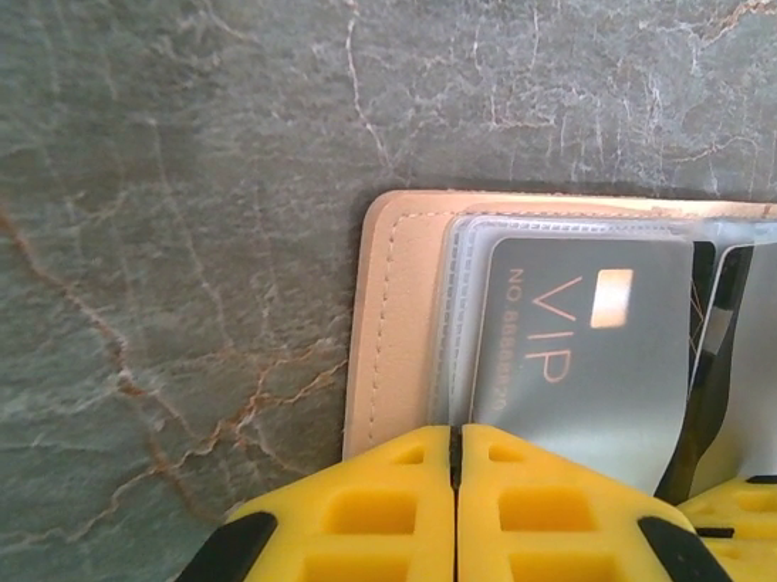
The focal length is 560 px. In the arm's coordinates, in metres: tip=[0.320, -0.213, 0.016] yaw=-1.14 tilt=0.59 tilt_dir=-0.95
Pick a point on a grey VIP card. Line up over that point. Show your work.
Grey VIP card: pixel (583, 359)
Spot straight below the gripper: (433, 432)
Error right in the picture ≈ 0.027 m
Error up in the picture ≈ 0.011 m
Picture right, in the arm's axes = (cos(yaw), sin(yaw)) = (cos(-1.14), sin(-1.14)) = (0.418, -0.909)
Picture up, in the arm's axes = (-sin(yaw), cos(yaw)) = (0.909, 0.418)
Move = error right · picture right + error up · picture up = 0.027 · (0.418, -0.909) + 0.011 · (0.909, 0.418) = (0.021, -0.020) m
Target = tip + move = (0.320, -0.213) + (0.021, -0.020) = (0.341, -0.233) m
Distance to move = √(0.021² + (-0.020)²) = 0.029 m
Lined up before moving (within 0.02 m)? 0.029 ≥ 0.02, so no
